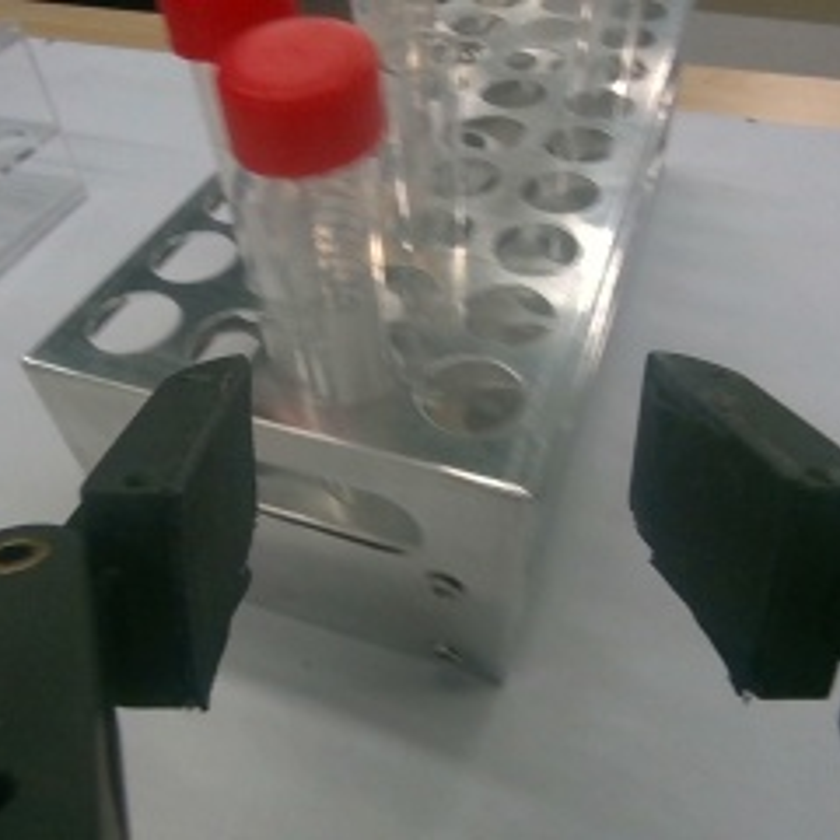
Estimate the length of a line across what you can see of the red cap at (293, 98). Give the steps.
Actual span ≈ 2.0 cm
Edge pixels: (222, 110), (381, 84)
Apparent span = √((381 − 222)² + (110 − 84)²) = 161 px
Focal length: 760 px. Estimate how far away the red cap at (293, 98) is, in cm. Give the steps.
Depth = focal length × actual span ÷ apparent span = 760 × 2.0 ÷ 161 = 9.4 cm
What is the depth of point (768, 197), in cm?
30.5
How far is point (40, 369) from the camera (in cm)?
15.1
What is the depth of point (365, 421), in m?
0.133
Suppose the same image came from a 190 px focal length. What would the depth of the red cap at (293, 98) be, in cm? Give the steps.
Depth = focal length × actual span ÷ apparent span = 190 × 2.0 ÷ 161 = 2.4 cm
